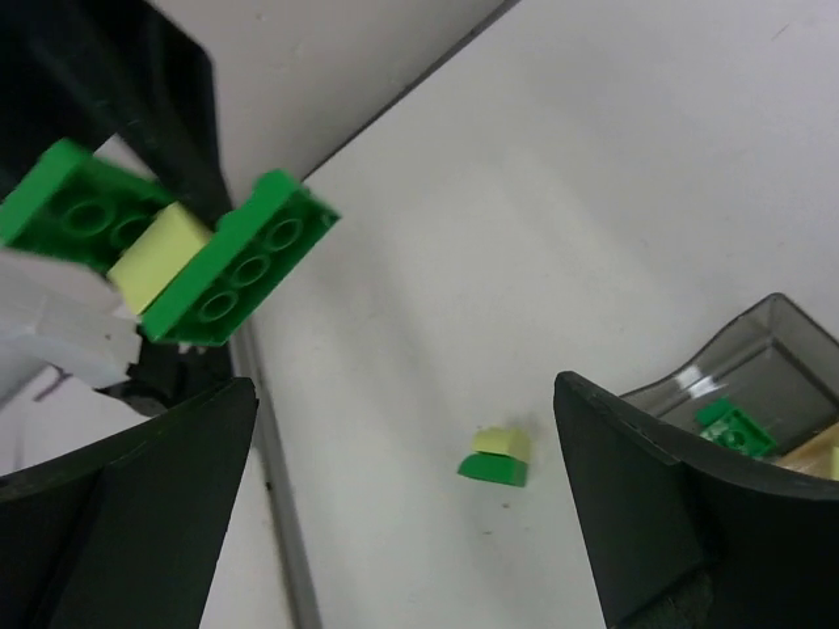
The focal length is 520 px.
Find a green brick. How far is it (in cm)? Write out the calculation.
Location: (260, 241)
Edge pixels: (167, 341), (307, 190)
Size in pixels = √((307 − 167)² + (341 − 190)²) = 206 px
Physical size ≈ 6.4 cm
Depth = focal length × physical size / size in pixels = 520 × 6.4 / 206 = 16.2 cm
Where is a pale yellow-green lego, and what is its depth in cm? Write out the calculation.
Location: (176, 236)
Edge pixels: (122, 293), (193, 216)
Size in pixels = √((193 − 122)² + (293 − 216)²) = 105 px
Physical size ≈ 3.3 cm
Depth = focal length × physical size / size in pixels = 520 × 3.3 / 105 = 16.3 cm
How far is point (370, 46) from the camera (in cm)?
73.1
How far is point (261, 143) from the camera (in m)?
0.777
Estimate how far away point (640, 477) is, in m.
0.091
